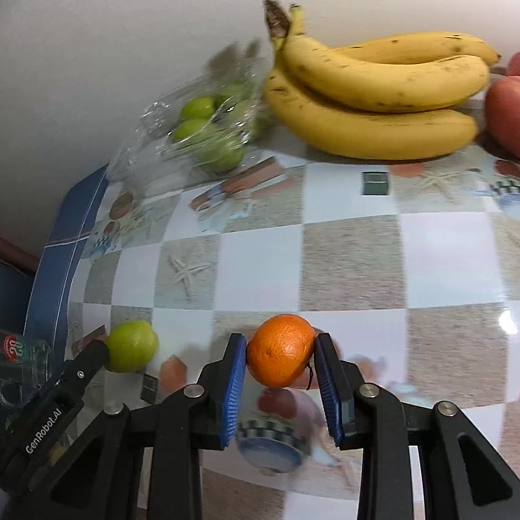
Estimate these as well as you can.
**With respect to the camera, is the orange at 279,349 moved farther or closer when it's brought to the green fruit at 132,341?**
farther

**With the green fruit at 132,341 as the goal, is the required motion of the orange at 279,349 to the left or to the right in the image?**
left

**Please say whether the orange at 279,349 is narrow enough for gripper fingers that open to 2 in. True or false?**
true

